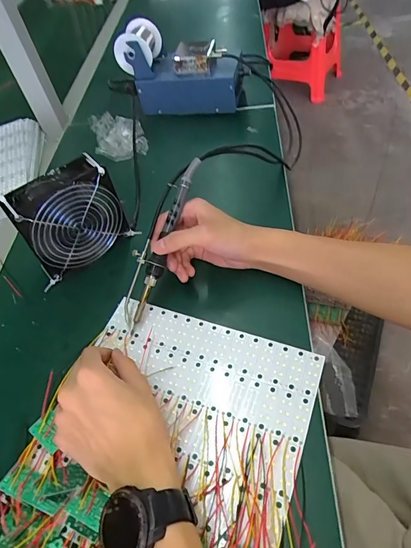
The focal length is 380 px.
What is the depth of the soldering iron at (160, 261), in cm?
43.9
